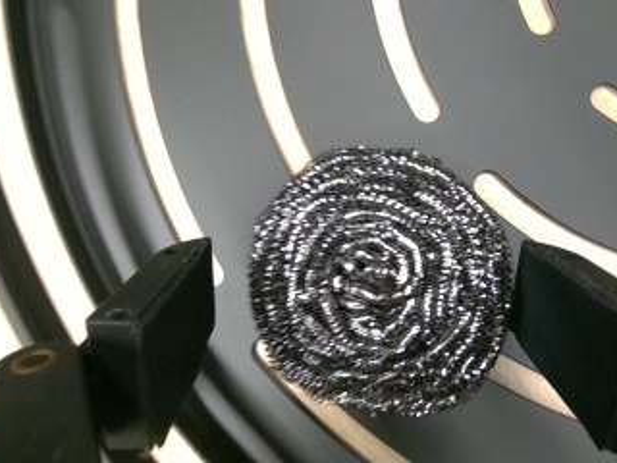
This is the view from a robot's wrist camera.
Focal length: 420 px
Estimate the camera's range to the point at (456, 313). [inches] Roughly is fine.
Depth: 4 inches.
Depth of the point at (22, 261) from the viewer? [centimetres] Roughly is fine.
14 centimetres.
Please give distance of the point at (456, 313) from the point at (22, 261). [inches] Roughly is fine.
Best guess: 5 inches.
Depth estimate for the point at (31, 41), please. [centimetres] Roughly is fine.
About 14 centimetres from the camera.
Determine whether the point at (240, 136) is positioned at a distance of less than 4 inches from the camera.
nope
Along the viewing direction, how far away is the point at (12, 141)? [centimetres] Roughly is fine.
14 centimetres from the camera.
